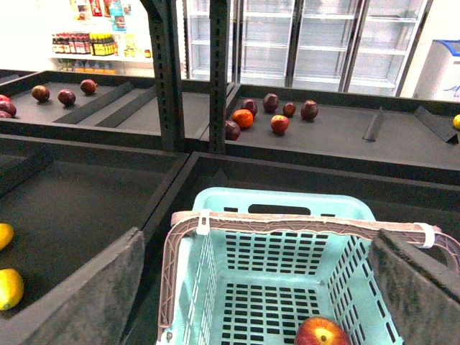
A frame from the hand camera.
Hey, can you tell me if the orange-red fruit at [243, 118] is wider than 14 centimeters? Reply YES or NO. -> NO
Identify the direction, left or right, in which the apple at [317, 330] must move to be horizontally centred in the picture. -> left
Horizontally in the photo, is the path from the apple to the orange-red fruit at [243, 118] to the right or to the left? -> left
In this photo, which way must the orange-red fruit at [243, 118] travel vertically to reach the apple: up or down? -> down
